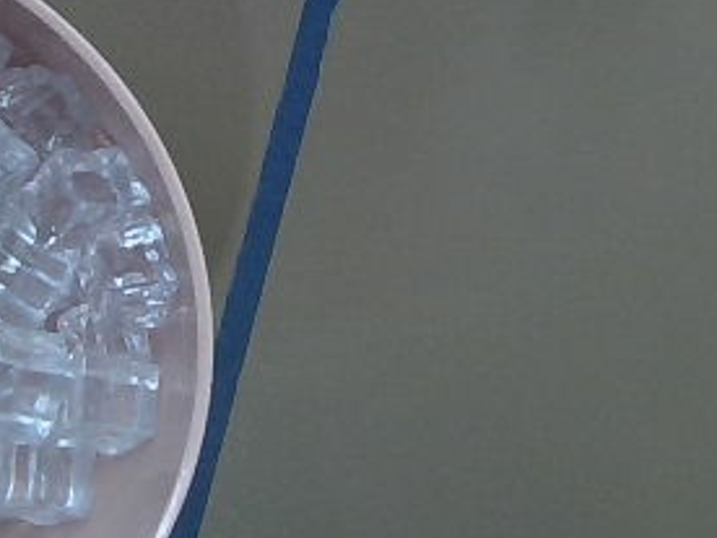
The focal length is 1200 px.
What depth would a depth sensor at the camera report for pixel (570, 500)? Tell me briefly. Answer: The range from the camera to pixel (570, 500) is 39.8 centimetres.
I'd like the distance from the camera to pixel (507, 178). Tell me briefly. Answer: Along the camera's viewing axis, pixel (507, 178) is 37.8 centimetres out.
please estimate depth for pixel (515, 417)
Tell me briefly. Answer: Measured from the camera, pixel (515, 417) is 39.1 centimetres away.
Give me the depth of pixel (113, 92). Tell me briefly. Answer: Pixel (113, 92) appears at a camera distance of 26.8 centimetres.
Determine whether pixel (616, 248) is positioned at a distance of less than 30 centimetres from the camera. (yes/no) Answer: no
Estimate the camera's range to pixel (42, 87). Tell me briefly. Answer: Seen from the camera, pixel (42, 87) lies at a depth of 31.2 centimetres.
What distance separates pixel (466, 167) from the camera? Tell me briefly. Answer: The z-distance from the camera to pixel (466, 167) is 37.6 centimetres.
